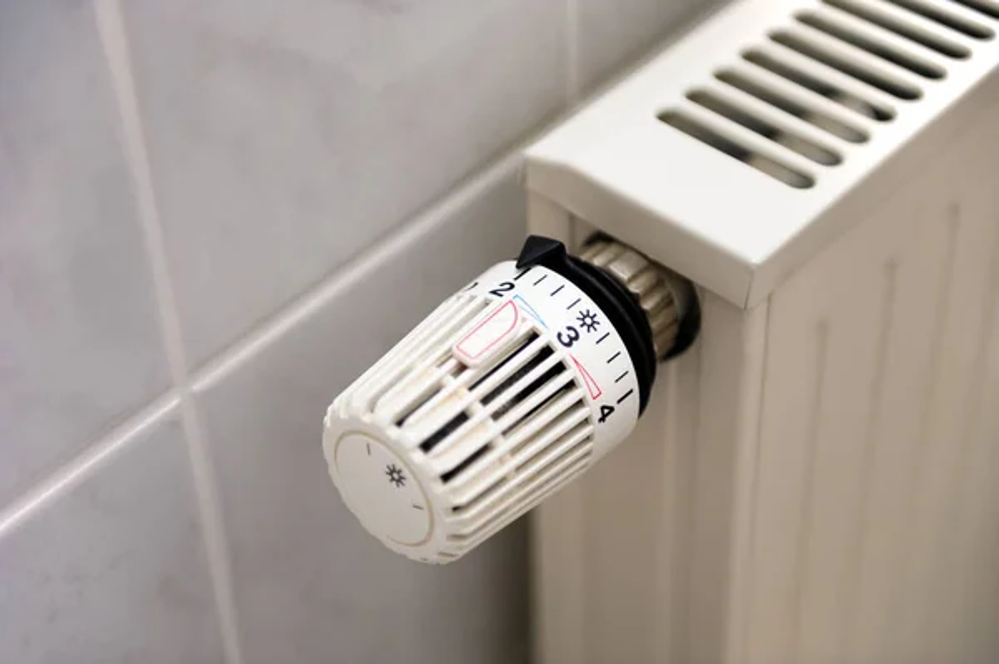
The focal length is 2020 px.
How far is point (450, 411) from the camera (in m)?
0.441
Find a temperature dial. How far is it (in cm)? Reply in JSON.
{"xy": [503, 393], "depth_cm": 44.7}
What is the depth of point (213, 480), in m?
0.494
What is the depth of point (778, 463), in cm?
51.2
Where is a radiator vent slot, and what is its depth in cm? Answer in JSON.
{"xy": [736, 150], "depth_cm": 50.9}
